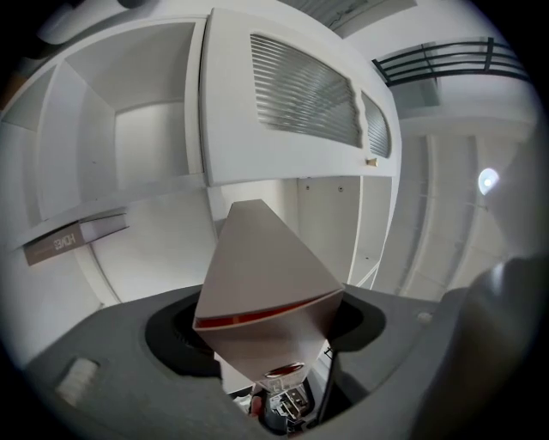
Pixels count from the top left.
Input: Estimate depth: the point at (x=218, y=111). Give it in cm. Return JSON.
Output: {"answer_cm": 10.5}
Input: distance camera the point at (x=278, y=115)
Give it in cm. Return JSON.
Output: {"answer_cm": 13.9}
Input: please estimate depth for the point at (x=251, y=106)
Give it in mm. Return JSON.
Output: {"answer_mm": 119}
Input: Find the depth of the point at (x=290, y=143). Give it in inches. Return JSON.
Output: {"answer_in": 6.0}
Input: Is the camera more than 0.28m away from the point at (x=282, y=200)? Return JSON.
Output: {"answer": true}
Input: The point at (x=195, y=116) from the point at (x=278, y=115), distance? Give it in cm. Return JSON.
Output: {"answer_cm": 10.0}
